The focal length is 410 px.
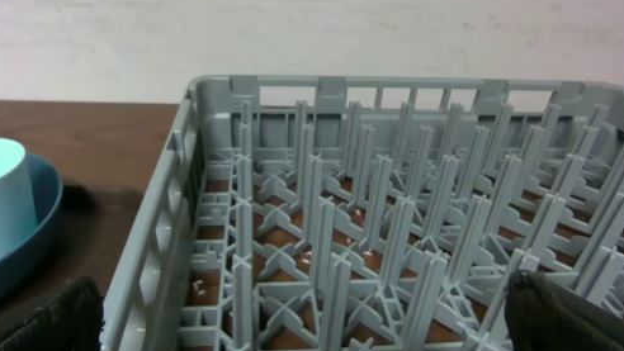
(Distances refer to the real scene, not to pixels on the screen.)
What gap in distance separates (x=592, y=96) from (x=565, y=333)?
47.3 centimetres

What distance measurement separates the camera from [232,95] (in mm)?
424

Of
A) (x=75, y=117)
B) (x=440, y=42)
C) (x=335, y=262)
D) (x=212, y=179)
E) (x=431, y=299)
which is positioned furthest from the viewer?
(x=440, y=42)

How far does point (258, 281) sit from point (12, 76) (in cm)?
50.3

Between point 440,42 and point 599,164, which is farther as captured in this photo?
point 440,42

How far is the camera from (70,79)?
563 millimetres

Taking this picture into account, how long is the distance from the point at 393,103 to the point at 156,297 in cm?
41.4

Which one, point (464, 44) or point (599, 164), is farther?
point (464, 44)

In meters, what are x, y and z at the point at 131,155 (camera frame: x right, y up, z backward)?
(-0.211, 0.024, -0.469)

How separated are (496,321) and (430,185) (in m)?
0.175

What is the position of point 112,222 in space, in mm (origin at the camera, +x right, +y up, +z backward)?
(-184, -43, -371)

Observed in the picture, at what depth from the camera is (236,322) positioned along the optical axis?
23.5 cm

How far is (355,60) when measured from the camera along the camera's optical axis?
0.582 meters

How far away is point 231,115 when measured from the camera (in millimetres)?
435

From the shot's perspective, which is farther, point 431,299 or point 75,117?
point 75,117

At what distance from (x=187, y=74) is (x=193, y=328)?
1.325 ft

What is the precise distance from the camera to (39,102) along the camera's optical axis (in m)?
0.572

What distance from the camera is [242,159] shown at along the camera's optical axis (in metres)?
0.338

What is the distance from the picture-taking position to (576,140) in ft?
1.571

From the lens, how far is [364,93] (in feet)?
1.649

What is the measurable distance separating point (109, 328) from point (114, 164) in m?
0.325

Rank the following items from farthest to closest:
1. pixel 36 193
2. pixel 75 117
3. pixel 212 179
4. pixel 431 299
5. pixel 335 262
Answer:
pixel 75 117
pixel 212 179
pixel 36 193
pixel 431 299
pixel 335 262

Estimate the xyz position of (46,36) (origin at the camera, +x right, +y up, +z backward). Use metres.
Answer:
(-0.359, 0.188, -0.529)
